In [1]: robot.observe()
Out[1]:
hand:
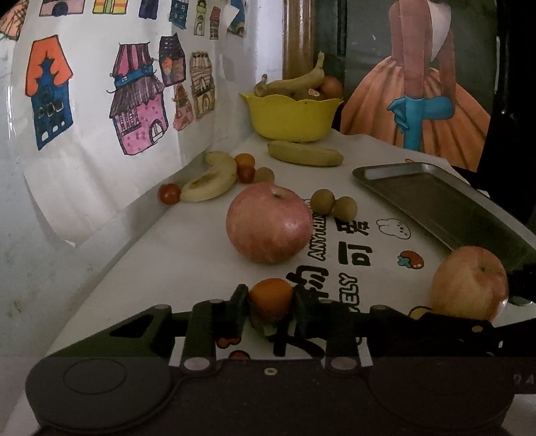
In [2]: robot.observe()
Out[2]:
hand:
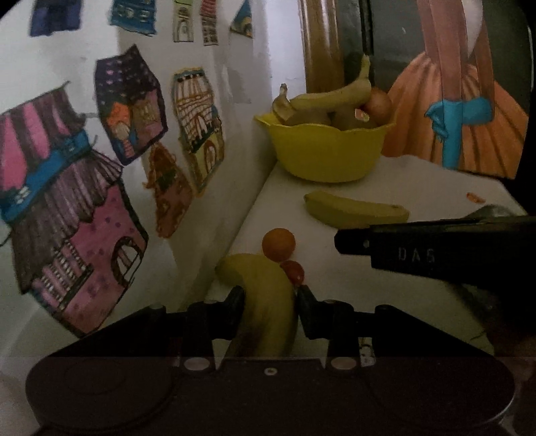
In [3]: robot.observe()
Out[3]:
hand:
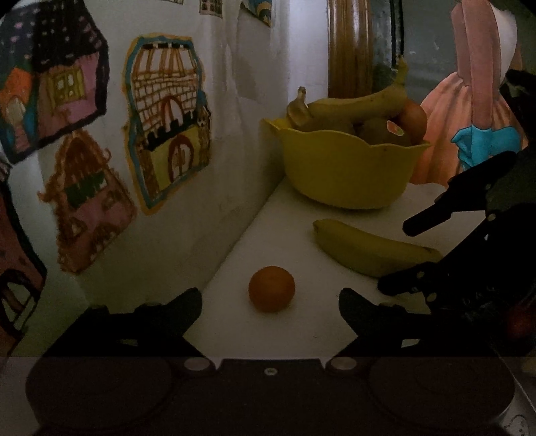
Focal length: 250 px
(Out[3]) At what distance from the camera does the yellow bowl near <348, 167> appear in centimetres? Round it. The yellow bowl near <348, 167> appears at a camera distance of 23 cm.
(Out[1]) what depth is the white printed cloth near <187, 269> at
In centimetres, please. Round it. The estimated depth of the white printed cloth near <187, 269> from the camera is 19 cm.
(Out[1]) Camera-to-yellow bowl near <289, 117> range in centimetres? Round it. The distance from the camera to the yellow bowl near <289, 117> is 42 cm.
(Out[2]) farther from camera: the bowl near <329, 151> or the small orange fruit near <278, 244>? Between the bowl near <329, 151> and the small orange fruit near <278, 244>, the greater distance from the camera belongs to the bowl.
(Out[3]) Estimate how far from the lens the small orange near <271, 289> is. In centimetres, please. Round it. From the lens, the small orange near <271, 289> is about 16 cm away.
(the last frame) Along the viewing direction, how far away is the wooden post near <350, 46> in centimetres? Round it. The range from the camera to the wooden post near <350, 46> is 31 cm.
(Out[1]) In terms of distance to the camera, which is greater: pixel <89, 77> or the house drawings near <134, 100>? Checking pixel <89, 77> against the house drawings near <134, 100>, the farther from the camera turns out to be the house drawings near <134, 100>.
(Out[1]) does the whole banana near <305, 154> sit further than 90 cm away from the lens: nope
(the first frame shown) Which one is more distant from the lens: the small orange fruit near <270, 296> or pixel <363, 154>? Of the small orange fruit near <270, 296> and pixel <363, 154>, the one farther from the camera is pixel <363, 154>.
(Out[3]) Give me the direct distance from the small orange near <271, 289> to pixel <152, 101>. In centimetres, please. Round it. Straight-line distance, the small orange near <271, 289> to pixel <152, 101>: 13 cm.
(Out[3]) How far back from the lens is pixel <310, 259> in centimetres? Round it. Pixel <310, 259> lies at roughly 22 cm from the camera.
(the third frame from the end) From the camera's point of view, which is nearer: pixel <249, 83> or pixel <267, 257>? Depth-wise, of pixel <249, 83> and pixel <267, 257>, the nearer is pixel <267, 257>.
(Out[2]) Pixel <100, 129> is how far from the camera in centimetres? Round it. The range from the camera to pixel <100, 129> is 10 cm.
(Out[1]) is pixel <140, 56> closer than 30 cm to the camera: yep
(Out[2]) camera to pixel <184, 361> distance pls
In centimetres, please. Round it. Measured from the camera, pixel <184, 361> is 6 cm away.
